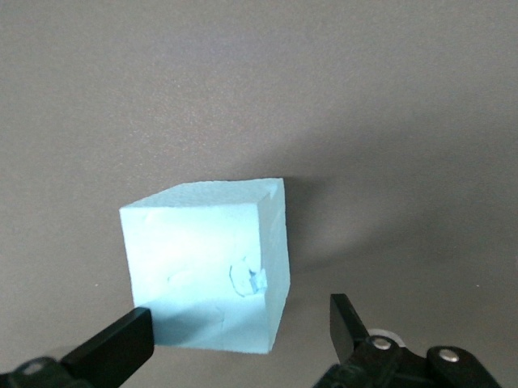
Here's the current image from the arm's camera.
[request] Give me the in-plane correction for aiming the gripper at the light blue block at <205, 242>. In mm, please.
[reply] Left 11 millimetres; up 49 millimetres.
